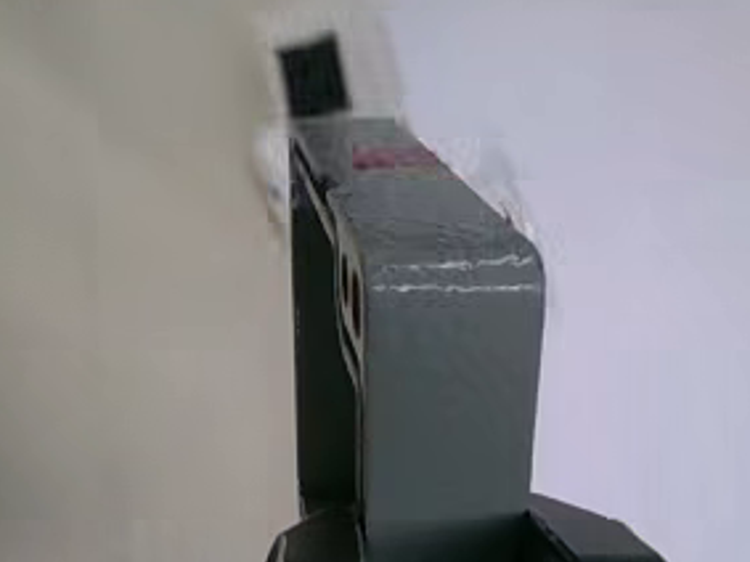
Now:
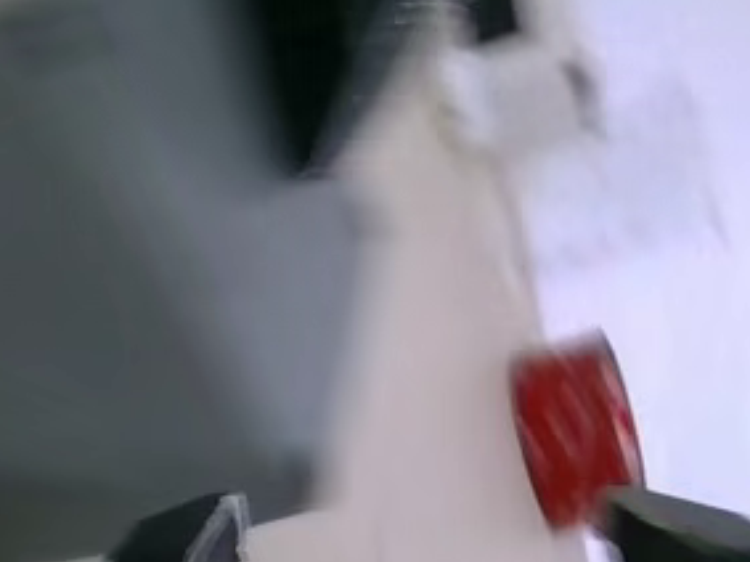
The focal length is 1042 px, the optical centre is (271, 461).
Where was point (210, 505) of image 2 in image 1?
on the gripper
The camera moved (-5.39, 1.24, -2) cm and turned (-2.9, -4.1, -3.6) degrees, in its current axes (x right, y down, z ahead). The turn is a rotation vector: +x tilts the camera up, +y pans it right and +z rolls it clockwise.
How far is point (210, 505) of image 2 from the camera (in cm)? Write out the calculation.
Match in image 1: it moves with the camera, so can't triangulate
Depth by eye ≈ 9.3 cm
